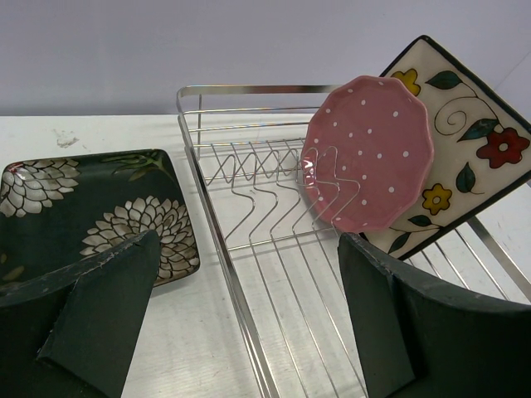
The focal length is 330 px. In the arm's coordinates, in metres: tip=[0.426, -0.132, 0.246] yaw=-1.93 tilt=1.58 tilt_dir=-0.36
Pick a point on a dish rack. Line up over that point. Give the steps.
Dish rack: pixel (277, 252)
Spot straight below the gripper: (195, 364)
Gap right in the picture ≈ 0.087 m
Gap up in the picture ≈ 0.138 m
Picture right, in the arm's axes = (cos(yaw), sin(yaw)) = (cos(-1.93), sin(-1.93)) = (-0.352, -0.936)
Picture up, in the arm's axes = (-sin(yaw), cos(yaw)) = (0.936, -0.352)
Move = gap right × picture right + gap up × picture up = 0.087 × (-0.352, -0.936) + 0.138 × (0.936, -0.352) = (0.099, -0.130) m
Goal = tip + move = (0.426, -0.132) + (0.099, -0.130) = (0.525, -0.262) m
Length of the move = √(0.099² + (-0.130)²) = 0.163 m
Lined up already (within 0.02 m)? 0.163 ≥ 0.02, so no
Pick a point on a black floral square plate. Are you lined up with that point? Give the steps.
Black floral square plate: pixel (69, 209)
Spot straight below the gripper: (195, 364)
Gap right in the picture ≈ -0.169 m
Gap up in the picture ≈ 0.152 m
Picture right, in the arm's axes = (cos(yaw), sin(yaw)) = (cos(-1.93), sin(-1.93)) = (-0.352, -0.936)
Picture up, in the arm's axes = (-sin(yaw), cos(yaw)) = (0.936, -0.352)
Move = gap right × picture right + gap up × picture up = -0.169 × (-0.352, -0.936) + 0.152 × (0.936, -0.352) = (0.202, 0.105) m
Goal = tip + move = (0.426, -0.132) + (0.202, 0.105) = (0.628, -0.027) m
Length of the move = √(0.202² + 0.105²) = 0.228 m
Lined up (within 0.02 m)? 0.228 ≥ 0.02, so no
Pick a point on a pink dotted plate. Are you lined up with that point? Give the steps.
Pink dotted plate: pixel (367, 152)
Spot straight below the gripper: (195, 364)
Gap right in the picture ≈ 0.170 m
Gap up in the picture ≈ 0.224 m
Picture right, in the arm's axes = (cos(yaw), sin(yaw)) = (cos(-1.93), sin(-1.93)) = (-0.352, -0.936)
Picture up, in the arm's axes = (-sin(yaw), cos(yaw)) = (0.936, -0.352)
Move = gap right × picture right + gap up × picture up = 0.170 × (-0.352, -0.936) + 0.224 × (0.936, -0.352) = (0.150, -0.238) m
Goal = tip + move = (0.426, -0.132) + (0.150, -0.238) = (0.576, -0.370) m
Length of the move = √(0.150² + (-0.238)²) = 0.281 m
Lined up (within 0.02 m)? 0.281 ≥ 0.02, so no
